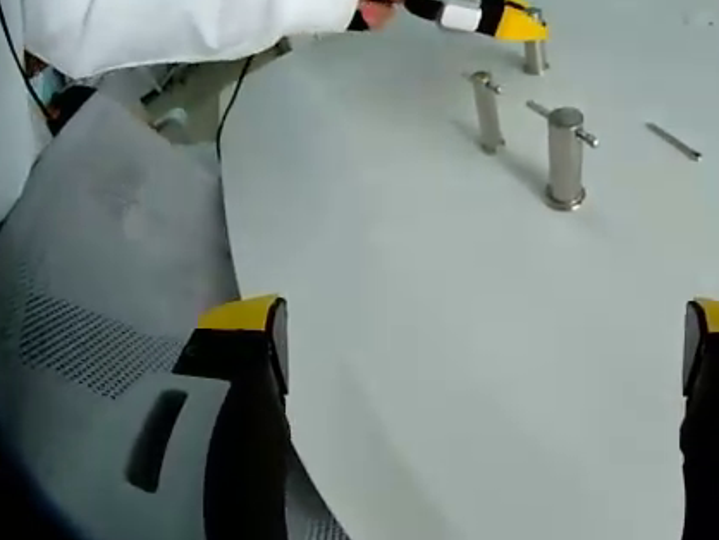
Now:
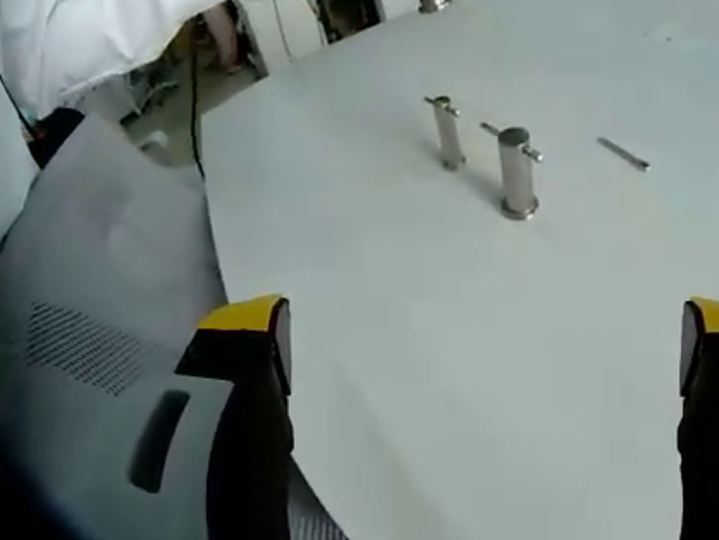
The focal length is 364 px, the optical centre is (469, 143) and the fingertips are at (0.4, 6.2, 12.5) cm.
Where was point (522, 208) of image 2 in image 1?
[567, 198]
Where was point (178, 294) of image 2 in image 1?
[187, 279]
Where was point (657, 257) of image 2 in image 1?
[709, 256]
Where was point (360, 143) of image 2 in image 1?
[391, 121]
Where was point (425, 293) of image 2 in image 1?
[460, 289]
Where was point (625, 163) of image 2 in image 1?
[676, 151]
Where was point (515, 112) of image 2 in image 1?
[558, 92]
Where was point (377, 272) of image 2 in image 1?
[407, 264]
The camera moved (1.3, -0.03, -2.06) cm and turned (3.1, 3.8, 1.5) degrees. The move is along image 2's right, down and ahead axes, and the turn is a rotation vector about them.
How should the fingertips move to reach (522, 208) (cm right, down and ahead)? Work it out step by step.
Same point in image 1: (567, 198)
Lens distortion: too large to triangulate
Depth: about 24.5 cm
Right of the camera = (x - centre x) * depth / focal length = (522 - 469) * 24.5 / 364 = 3.6 cm
Down from the camera = (y - centre y) * depth / focal length = (208 - 143) * 24.5 / 364 = 4.4 cm
From the fingertips = (right, down, depth) - fingertips = (3.6, 4.4, 24.5) - (0.4, 6.2, 12.5) = (3.2, -1.8, 12.0) cm
If I closed now, would that point be between the fingertips? no
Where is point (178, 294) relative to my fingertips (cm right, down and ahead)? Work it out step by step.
Same point in image 1: (187, 279)
Lens distortion: too large to triangulate
Depth: about 20.7 cm
Right of the camera: about -24.0 cm
Down from the camera: about 12.5 cm
From the fingertips = (right, down, depth) - fingertips = (-24.0, 12.5, 20.7) - (0.4, 6.2, 12.5) = (-24.4, 6.3, 8.2) cm
If I closed now, would that point be between the fingertips? no
